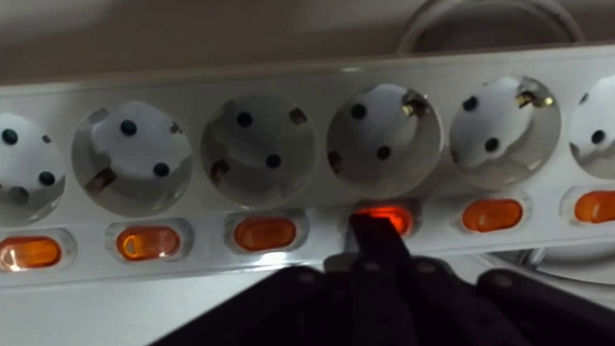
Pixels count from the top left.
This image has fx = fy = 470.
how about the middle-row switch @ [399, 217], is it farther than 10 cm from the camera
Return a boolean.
True
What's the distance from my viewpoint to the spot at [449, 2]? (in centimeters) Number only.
19.3
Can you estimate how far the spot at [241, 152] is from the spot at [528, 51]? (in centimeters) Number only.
10.5
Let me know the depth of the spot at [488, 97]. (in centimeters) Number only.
17.5
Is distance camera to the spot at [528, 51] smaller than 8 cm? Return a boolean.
False
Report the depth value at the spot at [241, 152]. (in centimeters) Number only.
17.6
